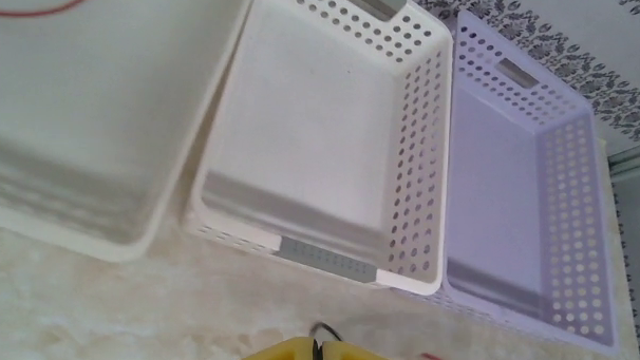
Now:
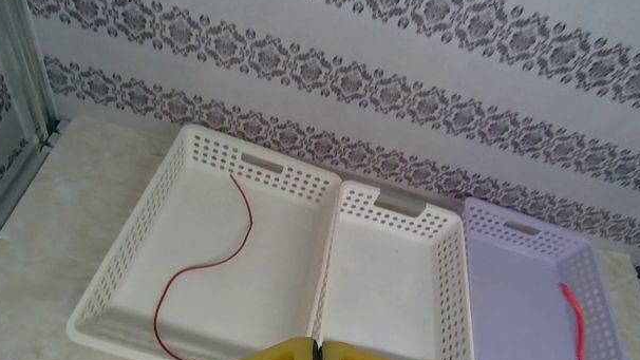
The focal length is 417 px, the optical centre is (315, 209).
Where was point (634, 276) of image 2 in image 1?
[606, 165]
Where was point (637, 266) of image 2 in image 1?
[609, 156]
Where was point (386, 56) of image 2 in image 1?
out of view
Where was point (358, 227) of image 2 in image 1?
[296, 22]
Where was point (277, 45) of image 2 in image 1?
out of view
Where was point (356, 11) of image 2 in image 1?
out of view
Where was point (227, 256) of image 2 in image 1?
[56, 8]
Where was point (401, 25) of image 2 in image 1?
out of view
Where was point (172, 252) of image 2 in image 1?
out of view
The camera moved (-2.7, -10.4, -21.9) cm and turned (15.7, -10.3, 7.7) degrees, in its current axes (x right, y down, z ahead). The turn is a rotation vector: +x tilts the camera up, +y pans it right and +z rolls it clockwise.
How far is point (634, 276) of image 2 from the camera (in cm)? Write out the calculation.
In image 1: (606, 165)
Lens distortion: small
With the camera's turn undone = (606, 165) rotated by (-15.7, 10.3, -7.7) degrees = (731, 232)
Parallax in x = 731 − 634 = 97 px
Pixels from centre = 731 − 315 = 416 px
Depth = (focal length × move right − pixels from centre × move ahead) / parallax = (417 × (-2.7) − 416 × (-21.9)) / 97 = (-1125.9 − (-9110.4)) / 97 = 7984.5 / 97 = 82.3 cm
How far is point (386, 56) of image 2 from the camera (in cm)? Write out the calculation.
In image 1: out of view, so can't triangulate
Depth by eye ≈ 55.0 cm
